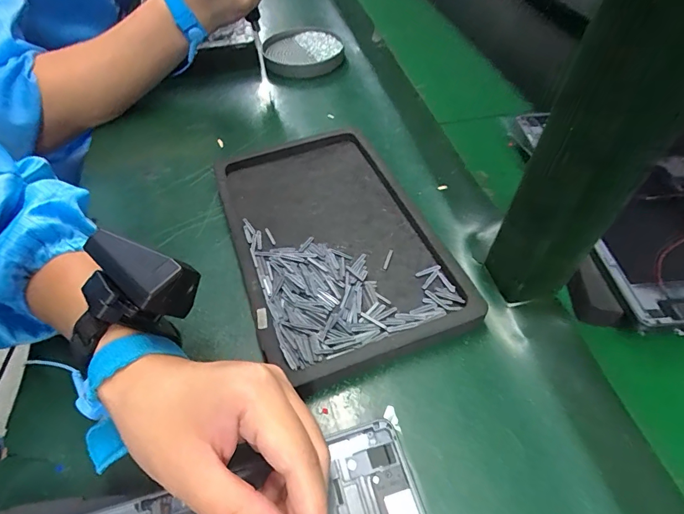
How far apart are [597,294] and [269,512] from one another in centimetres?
25.0

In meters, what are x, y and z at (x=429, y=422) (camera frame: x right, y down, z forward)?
(0.055, 0.105, 0.252)

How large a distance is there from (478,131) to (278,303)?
38.6cm

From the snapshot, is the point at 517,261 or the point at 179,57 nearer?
the point at 517,261

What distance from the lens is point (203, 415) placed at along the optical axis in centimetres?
17.6

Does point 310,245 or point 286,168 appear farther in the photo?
point 286,168

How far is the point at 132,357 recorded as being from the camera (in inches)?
8.28

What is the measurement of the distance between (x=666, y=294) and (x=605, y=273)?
47 mm

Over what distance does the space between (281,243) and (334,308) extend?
0.255 feet

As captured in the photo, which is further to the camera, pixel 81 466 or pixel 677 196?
pixel 677 196

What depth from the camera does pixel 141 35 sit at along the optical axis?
0.460 meters

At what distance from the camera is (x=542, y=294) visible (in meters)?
0.285

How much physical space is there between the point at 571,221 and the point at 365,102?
34.2cm

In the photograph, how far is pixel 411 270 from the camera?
313mm

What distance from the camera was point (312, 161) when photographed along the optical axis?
0.405 m

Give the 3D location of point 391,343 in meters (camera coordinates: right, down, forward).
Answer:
(0.033, 0.058, 0.266)

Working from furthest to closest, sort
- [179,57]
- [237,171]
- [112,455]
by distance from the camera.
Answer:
[179,57], [237,171], [112,455]

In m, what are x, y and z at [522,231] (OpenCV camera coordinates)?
(0.122, -0.017, 0.269)

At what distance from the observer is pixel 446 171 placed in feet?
1.292

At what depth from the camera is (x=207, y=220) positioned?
37.0 cm

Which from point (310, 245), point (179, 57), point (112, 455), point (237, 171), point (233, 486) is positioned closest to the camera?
point (233, 486)

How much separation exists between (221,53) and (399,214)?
0.384 meters

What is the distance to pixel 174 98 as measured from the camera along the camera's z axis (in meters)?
0.504
